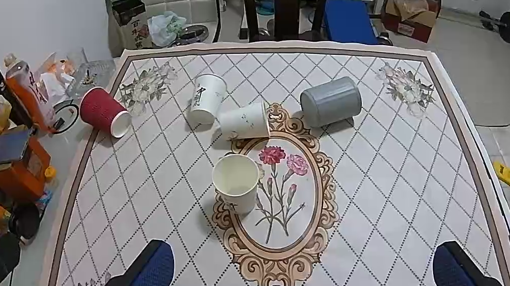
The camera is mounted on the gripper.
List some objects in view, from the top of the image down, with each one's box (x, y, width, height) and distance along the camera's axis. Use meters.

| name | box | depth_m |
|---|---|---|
| white paper cup | [187, 73, 39, 52] | 0.613 |
| gray cylindrical container | [300, 77, 62, 51] | 0.598 |
| red paper cup | [79, 87, 53, 51] | 0.558 |
| white paper cup | [218, 101, 52, 40] | 0.572 |
| white paper cup | [212, 154, 48, 60] | 0.479 |

